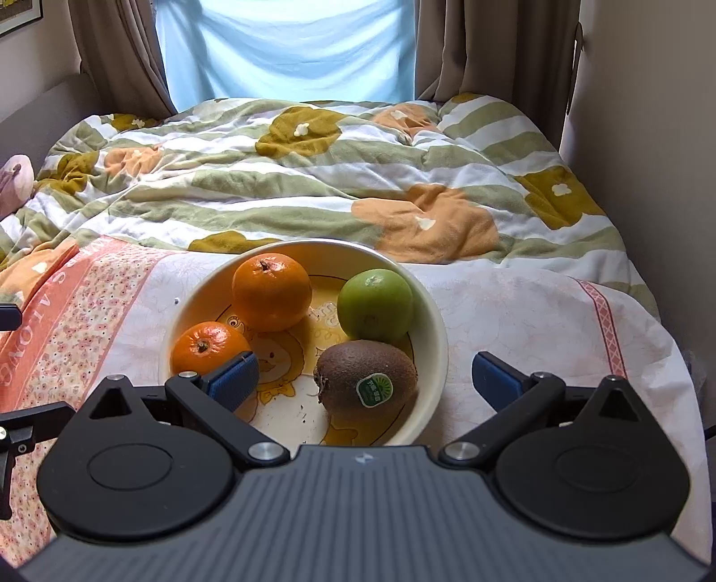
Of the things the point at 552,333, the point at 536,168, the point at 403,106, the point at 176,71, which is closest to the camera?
the point at 552,333

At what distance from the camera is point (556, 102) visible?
3.248ft

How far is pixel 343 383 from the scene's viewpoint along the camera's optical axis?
0.586 ft

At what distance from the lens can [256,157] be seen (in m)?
0.828

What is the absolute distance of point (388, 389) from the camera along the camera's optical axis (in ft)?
0.592

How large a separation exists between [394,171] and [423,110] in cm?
47.0

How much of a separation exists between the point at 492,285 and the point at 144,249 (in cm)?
42.1

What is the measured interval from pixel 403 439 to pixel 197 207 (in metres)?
0.724

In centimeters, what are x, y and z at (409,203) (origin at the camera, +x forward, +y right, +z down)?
(67.5, 9.8, -14.6)

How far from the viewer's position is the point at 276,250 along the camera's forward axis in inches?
10.90

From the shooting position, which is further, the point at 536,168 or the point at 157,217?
the point at 536,168

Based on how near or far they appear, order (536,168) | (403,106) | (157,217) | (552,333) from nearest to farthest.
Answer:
(552,333)
(157,217)
(536,168)
(403,106)

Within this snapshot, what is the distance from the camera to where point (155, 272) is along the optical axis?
0.306m

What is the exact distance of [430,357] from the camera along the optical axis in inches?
8.28

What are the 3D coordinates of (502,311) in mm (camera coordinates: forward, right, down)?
(268, 120, 31)

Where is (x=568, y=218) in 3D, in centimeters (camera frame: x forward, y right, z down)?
(61.8, 44.6, -12.2)

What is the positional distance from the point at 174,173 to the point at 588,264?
3.327 feet

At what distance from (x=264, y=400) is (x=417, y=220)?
1.586 feet

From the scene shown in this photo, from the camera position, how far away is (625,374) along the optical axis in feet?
0.696

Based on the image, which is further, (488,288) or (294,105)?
(294,105)

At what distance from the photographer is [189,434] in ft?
0.186

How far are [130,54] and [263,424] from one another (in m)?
1.592

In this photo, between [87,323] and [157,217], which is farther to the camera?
[157,217]
